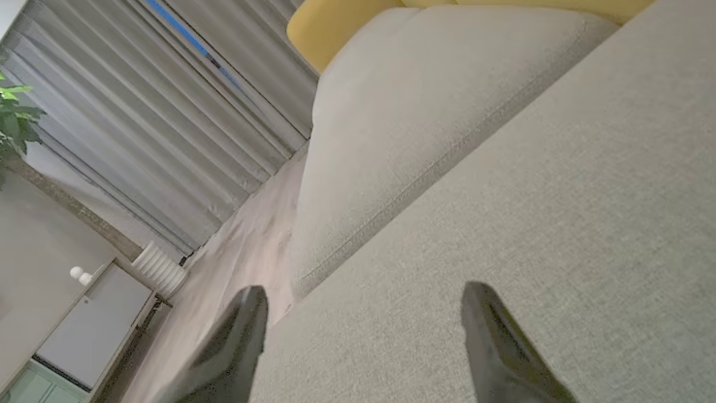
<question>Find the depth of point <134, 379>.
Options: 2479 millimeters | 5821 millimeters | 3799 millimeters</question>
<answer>2479 millimeters</answer>
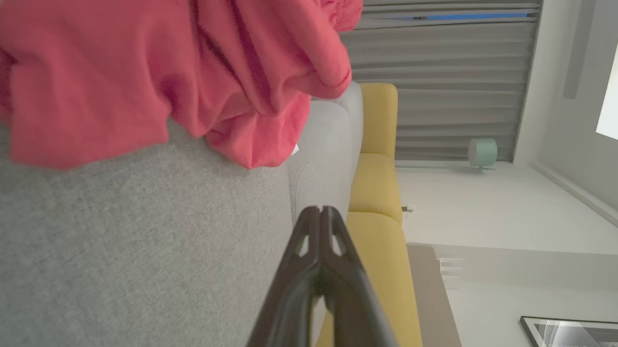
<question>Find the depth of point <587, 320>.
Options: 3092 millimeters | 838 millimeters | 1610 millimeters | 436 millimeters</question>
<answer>1610 millimeters</answer>
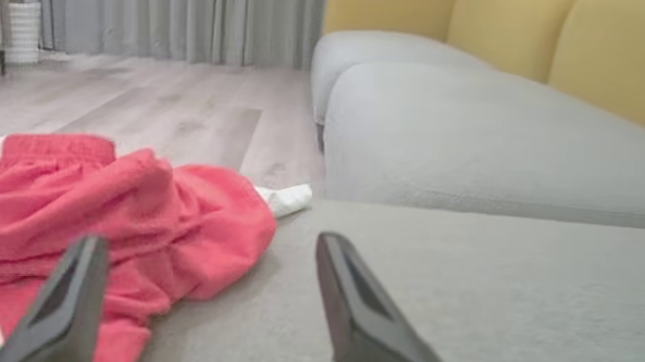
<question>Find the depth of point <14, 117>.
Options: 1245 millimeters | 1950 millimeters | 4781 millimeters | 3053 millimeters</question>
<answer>1950 millimeters</answer>
